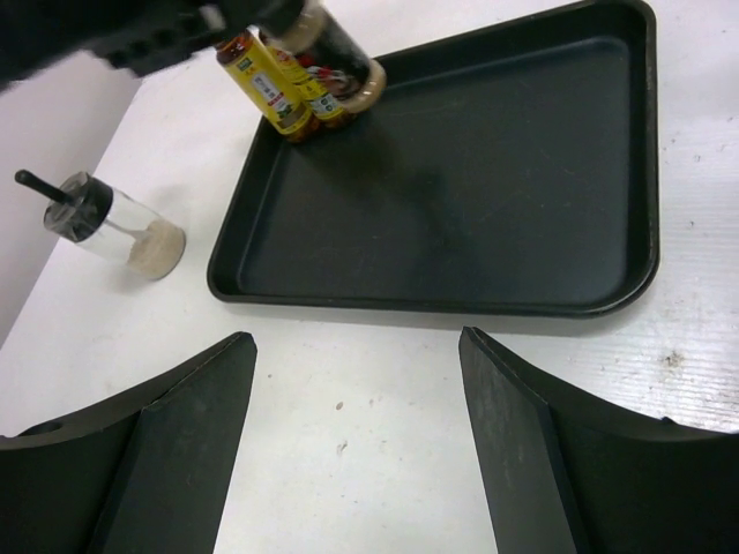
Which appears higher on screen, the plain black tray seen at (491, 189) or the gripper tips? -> The plain black tray seen at (491, 189)
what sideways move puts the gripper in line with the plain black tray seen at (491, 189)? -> Right: 0.092 m
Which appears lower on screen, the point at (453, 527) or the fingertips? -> The point at (453, 527)
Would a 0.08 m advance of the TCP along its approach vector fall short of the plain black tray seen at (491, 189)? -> Yes
